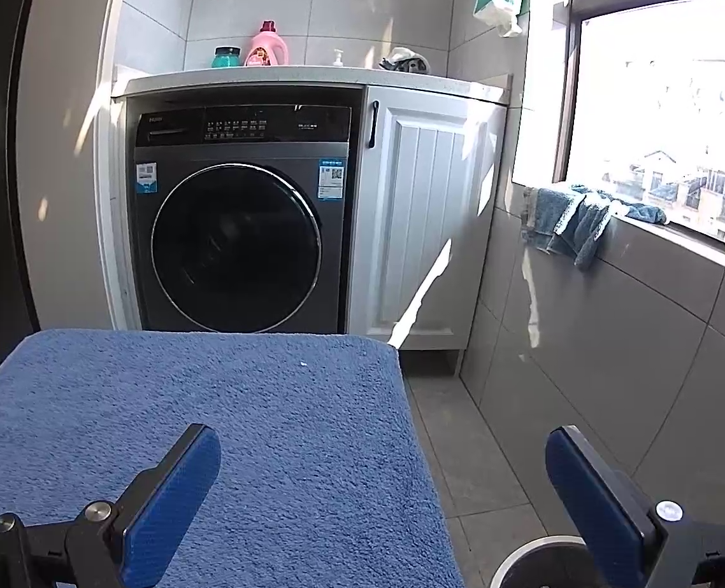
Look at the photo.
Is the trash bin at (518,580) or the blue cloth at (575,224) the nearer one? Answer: The nearer one is the trash bin.
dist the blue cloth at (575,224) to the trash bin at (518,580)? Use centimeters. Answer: My estimate is 65.2 cm.
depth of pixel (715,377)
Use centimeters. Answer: That's 35.8 cm.
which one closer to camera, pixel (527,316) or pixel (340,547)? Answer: The nearer one is pixel (340,547).
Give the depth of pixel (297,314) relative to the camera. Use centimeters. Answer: Roughly 108.8 cm.
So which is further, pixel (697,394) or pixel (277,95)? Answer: pixel (277,95)
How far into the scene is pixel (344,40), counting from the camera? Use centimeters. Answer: 135.9 cm or so.
